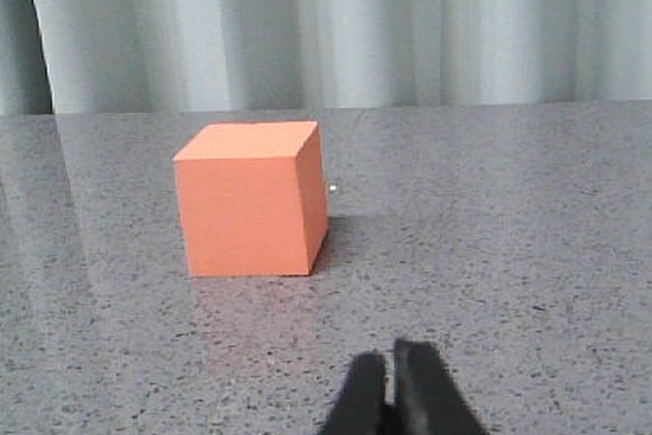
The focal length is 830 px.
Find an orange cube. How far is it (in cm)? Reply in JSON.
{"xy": [248, 177], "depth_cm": 39.1}
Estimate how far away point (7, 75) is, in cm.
74.2
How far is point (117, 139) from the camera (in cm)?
64.9
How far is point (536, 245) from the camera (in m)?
0.42
